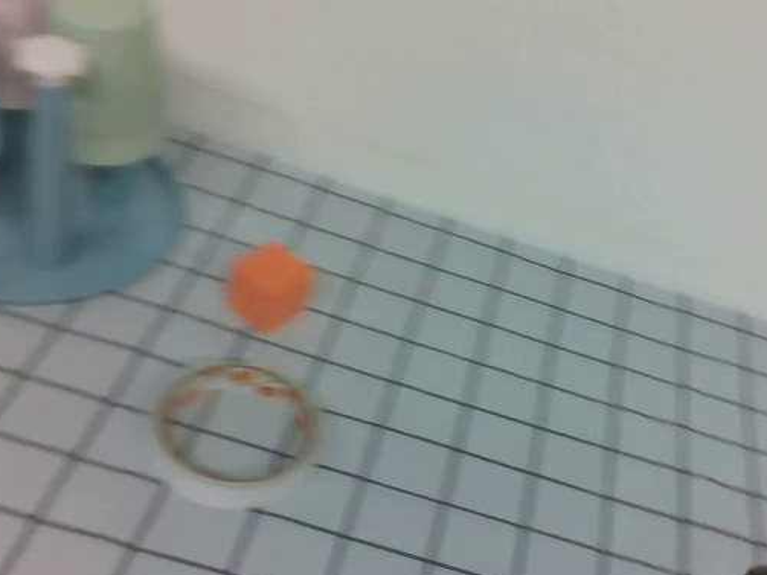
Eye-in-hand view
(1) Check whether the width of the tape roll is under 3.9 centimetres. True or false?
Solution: false
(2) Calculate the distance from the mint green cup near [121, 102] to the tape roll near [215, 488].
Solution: about 22.9 centimetres
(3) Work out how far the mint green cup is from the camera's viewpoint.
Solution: about 52.8 centimetres
